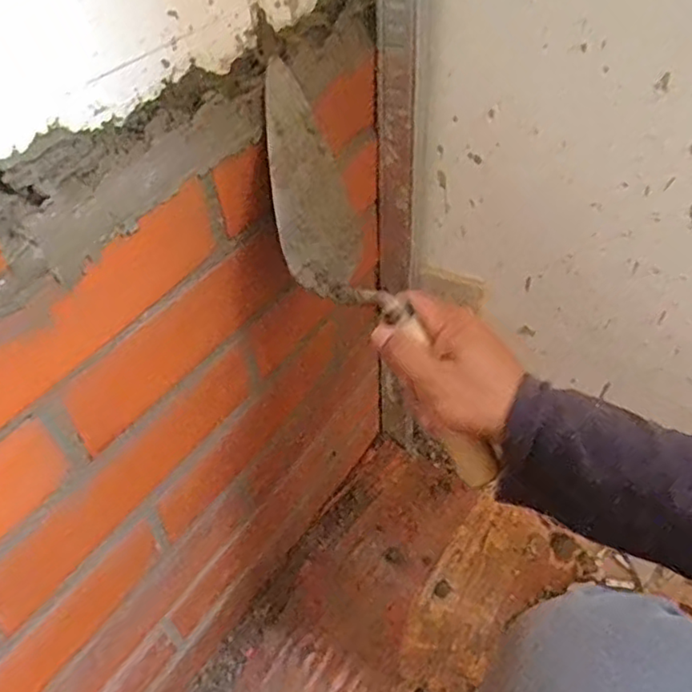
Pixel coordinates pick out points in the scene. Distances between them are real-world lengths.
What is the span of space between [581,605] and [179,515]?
0.969ft

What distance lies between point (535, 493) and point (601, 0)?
0.318 m

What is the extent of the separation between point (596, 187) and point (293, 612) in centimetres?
49.6

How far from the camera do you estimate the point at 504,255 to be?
57.0 centimetres

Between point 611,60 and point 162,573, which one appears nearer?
point 611,60

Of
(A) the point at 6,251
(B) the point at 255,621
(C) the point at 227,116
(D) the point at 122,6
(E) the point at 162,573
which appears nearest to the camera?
(A) the point at 6,251

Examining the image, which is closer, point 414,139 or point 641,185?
point 641,185

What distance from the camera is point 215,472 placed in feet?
1.678

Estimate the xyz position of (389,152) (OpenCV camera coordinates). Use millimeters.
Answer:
(36, -160, 533)

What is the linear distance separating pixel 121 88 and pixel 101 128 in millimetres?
27

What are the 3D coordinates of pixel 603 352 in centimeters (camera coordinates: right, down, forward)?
(22.9, 0.5, 57.3)

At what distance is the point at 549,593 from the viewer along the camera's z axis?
67.4 cm

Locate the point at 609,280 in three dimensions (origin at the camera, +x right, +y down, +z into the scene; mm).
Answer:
(217, -54, 530)

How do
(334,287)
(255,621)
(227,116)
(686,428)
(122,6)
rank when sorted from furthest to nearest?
(255,621), (686,428), (334,287), (227,116), (122,6)

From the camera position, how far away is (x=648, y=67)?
1.333 ft

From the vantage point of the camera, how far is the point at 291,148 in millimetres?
420

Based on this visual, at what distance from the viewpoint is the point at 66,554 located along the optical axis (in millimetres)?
404

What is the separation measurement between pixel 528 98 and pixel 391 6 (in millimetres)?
117

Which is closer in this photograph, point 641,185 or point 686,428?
point 641,185

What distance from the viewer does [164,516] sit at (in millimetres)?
479

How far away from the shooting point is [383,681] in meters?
0.616

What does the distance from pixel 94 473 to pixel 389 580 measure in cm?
38.9

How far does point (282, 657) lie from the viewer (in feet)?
2.083
